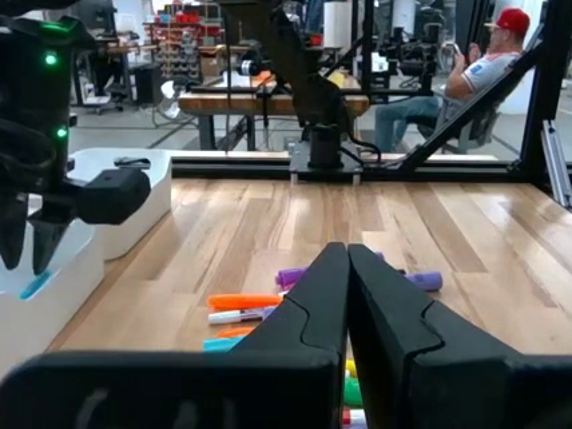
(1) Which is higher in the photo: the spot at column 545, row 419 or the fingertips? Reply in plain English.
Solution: The fingertips are higher in the photo.
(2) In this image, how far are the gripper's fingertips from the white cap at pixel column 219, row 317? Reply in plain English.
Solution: The distance separating the white cap at pixel column 219, row 317 from the fingertips is 312 mm.
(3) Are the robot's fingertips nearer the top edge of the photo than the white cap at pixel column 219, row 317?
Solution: Yes.
